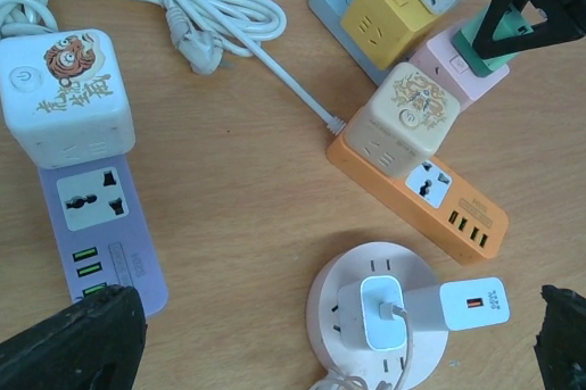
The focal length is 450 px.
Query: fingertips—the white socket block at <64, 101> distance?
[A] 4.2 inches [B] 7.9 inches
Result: [B]
